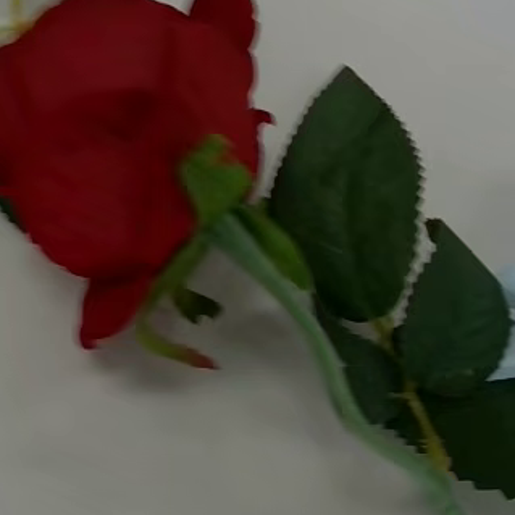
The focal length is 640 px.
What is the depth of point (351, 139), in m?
0.17
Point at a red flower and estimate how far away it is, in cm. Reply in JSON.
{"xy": [91, 126], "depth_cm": 12.9}
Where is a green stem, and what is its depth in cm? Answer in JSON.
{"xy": [228, 234], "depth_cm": 15.5}
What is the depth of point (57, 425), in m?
0.18
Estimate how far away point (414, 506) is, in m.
0.19
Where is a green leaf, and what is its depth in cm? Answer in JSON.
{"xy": [351, 188], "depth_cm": 16.8}
